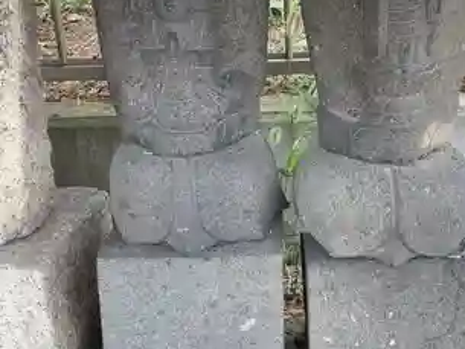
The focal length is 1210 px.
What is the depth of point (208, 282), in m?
1.68
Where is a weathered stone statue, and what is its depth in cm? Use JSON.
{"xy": [180, 16], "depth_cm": 159.2}
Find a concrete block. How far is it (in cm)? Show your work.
Position in the image: (192, 326)
Endpoints: (102, 325), (282, 328)
Size in the image = √((282 − 102)² + (328 − 325)²) = 180 px
Actual size ≈ 25.2 cm
Depth = focal length × actual size ÷ size in the image = 1210 × 25.2 ÷ 180 = 169.4 cm
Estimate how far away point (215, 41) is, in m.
1.63
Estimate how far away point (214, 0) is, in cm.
160.7
